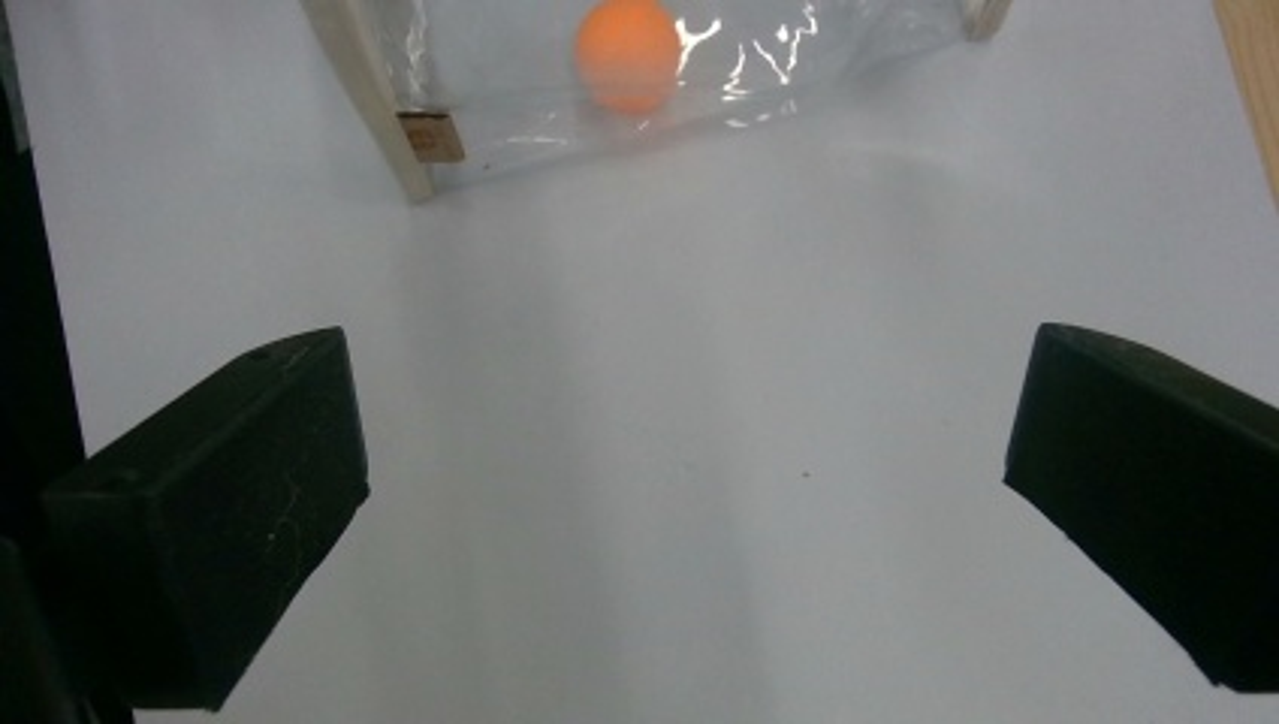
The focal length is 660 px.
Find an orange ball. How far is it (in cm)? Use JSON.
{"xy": [628, 37], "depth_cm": 27.4}
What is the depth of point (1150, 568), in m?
0.07
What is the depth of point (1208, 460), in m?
0.06
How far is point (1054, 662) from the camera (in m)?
0.25
